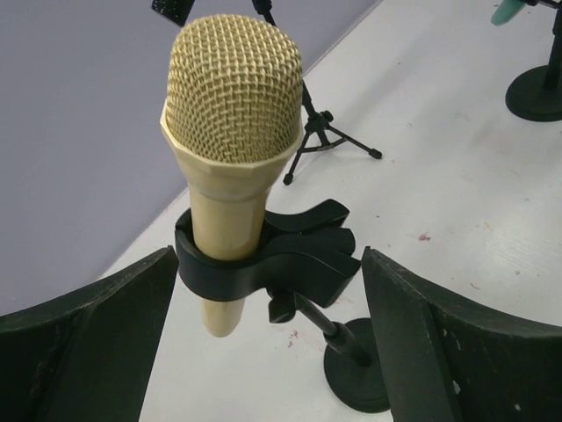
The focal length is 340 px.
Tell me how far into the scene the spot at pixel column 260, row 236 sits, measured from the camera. 18.5 centimetres.
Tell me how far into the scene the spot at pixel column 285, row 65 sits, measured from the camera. 10.3 centimetres.
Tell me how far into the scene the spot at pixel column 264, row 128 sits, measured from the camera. 10.8 centimetres.
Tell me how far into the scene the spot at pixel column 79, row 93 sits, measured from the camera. 56.8 centimetres.
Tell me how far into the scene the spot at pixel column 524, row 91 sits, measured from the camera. 52.9 centimetres.
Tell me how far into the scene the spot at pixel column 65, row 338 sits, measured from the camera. 7.5 centimetres.
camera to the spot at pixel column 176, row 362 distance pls 54.3 centimetres.
